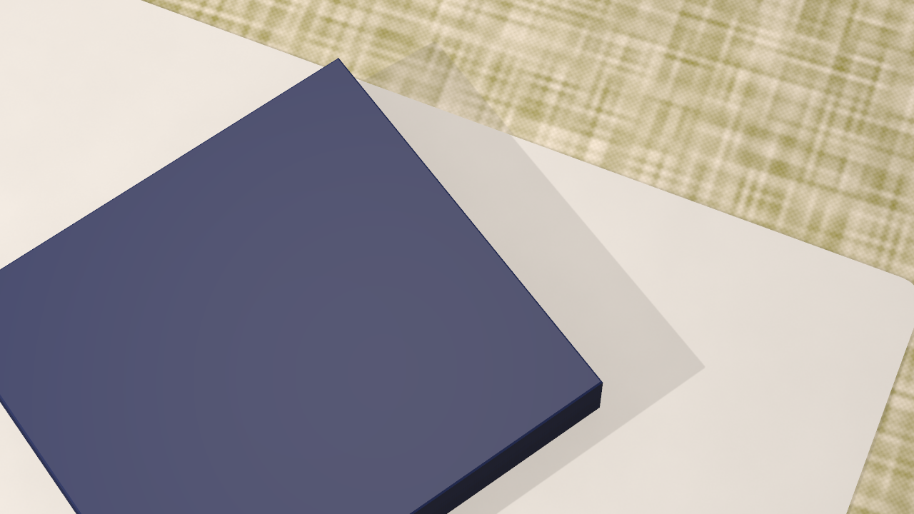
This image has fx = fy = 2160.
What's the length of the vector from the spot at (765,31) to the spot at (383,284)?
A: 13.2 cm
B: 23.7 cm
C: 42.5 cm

B

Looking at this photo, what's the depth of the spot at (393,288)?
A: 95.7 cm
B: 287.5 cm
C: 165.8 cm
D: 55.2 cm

A

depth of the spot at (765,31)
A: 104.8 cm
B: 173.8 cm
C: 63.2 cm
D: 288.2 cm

A

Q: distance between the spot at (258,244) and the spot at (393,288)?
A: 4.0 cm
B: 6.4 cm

B

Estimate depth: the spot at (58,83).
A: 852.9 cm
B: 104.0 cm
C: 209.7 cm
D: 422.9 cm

B

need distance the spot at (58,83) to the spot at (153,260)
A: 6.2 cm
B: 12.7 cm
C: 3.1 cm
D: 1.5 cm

B

